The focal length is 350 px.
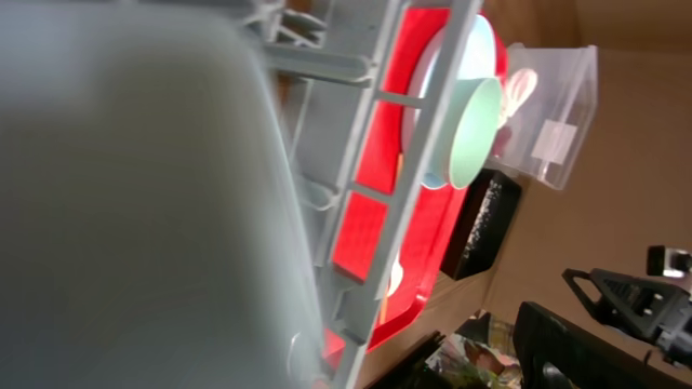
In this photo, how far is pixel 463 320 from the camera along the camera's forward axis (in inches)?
36.21

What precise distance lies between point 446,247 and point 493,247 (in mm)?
251

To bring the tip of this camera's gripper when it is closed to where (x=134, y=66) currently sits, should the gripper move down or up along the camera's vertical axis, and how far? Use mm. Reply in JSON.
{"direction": "up", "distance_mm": 87}

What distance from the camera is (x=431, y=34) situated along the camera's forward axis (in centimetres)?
32.4

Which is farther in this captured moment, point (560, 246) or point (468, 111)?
point (560, 246)

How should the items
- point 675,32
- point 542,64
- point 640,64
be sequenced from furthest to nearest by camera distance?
1. point 640,64
2. point 675,32
3. point 542,64

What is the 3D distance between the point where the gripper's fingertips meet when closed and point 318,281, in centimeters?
12.2

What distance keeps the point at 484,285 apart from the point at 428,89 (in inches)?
36.93

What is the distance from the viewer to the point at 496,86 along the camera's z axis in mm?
366

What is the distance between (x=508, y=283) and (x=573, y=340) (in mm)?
1077

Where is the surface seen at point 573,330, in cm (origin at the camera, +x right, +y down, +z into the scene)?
(4.8, 2.9, 7.4)

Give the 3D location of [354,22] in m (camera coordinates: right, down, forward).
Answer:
(0.004, -0.095, 0.191)

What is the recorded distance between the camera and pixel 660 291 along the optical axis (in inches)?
15.43

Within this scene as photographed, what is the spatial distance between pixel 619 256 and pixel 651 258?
48.5 centimetres

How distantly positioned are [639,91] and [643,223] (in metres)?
0.315

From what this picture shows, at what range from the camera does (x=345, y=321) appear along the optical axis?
0.677 ft

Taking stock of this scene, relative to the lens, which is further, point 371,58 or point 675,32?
point 675,32

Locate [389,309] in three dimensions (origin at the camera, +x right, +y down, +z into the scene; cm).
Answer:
(5.8, 15.4, 47.6)

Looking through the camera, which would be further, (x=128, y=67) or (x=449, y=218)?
(x=449, y=218)

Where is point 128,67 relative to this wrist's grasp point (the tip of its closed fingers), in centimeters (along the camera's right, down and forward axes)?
(-8.9, -8.6, 4.7)

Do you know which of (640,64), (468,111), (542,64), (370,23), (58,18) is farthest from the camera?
(640,64)

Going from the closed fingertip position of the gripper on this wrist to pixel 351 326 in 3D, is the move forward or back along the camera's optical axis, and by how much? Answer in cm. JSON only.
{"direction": "forward", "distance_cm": 10.9}

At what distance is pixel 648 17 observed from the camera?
0.699 meters

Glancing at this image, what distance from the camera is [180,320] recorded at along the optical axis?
0.193 meters

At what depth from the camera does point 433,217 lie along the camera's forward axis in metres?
0.484

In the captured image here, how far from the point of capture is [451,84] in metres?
0.171

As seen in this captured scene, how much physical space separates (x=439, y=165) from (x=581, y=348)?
0.964ft
